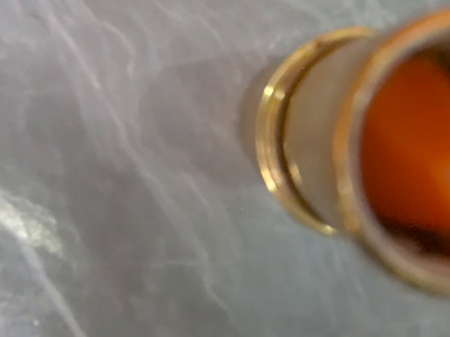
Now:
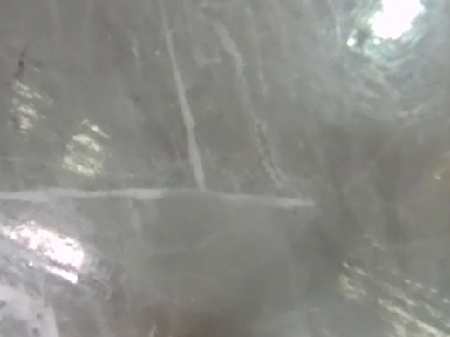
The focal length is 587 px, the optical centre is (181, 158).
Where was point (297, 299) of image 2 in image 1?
out of view
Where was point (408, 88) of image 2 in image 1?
out of view
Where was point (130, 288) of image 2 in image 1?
out of view
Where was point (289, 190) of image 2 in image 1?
out of view
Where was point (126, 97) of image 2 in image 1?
out of view
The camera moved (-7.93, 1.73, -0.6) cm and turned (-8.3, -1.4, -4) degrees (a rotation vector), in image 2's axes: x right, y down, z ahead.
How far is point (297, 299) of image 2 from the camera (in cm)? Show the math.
Match in image 1: out of view, so can't triangulate
Depth ≈ 11.4 cm
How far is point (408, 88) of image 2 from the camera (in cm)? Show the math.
Match in image 1: out of view, so can't triangulate
Depth ≈ 10.5 cm
